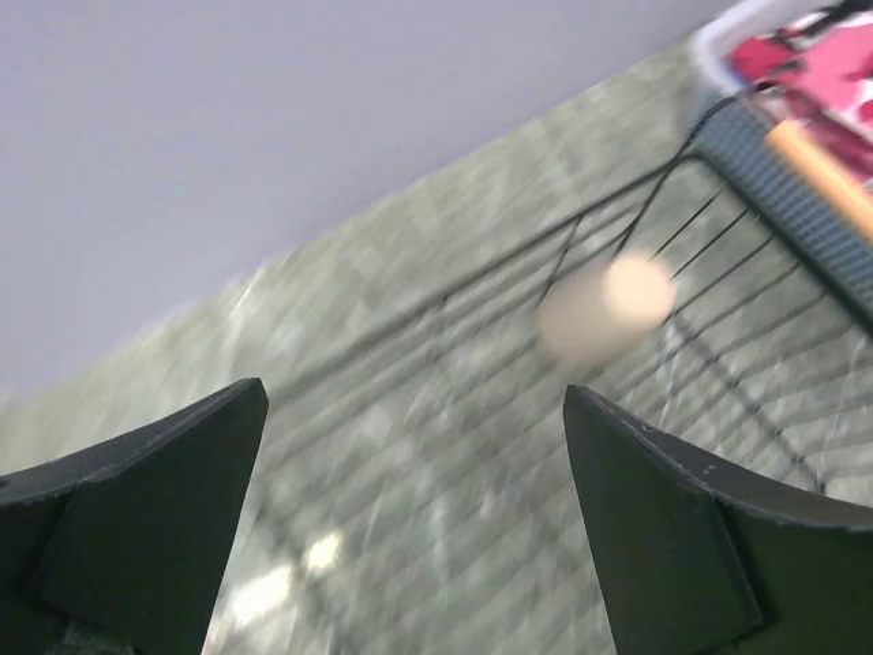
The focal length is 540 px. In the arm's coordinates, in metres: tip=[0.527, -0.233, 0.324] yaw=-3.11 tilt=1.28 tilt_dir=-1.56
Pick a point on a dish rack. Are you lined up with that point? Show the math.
Dish rack: pixel (431, 419)
Where the gripper would land if lowered straight down: (400, 497)
Gap right in the image ≈ 0.024 m
Gap up in the image ≈ 0.064 m
Image right, in the arm's axes = (cos(yaw), sin(yaw)) = (cos(-3.11), sin(-3.11)) = (-1.000, -0.032)
Image up, in the arm's axes = (-sin(yaw), cos(yaw)) = (0.032, -1.000)
Move = gap right · image right + gap up · image up = 0.024 · (-1.000, -0.032) + 0.064 · (0.032, -1.000) = (-0.022, -0.065) m
Target = tip + move = (0.527, -0.233) + (-0.022, -0.065) = (0.505, -0.298) m
Distance to move = √((-0.022)² + (-0.065)²) = 0.069 m
Lined up (within 0.02 m)? 0.069 ≥ 0.02, so no
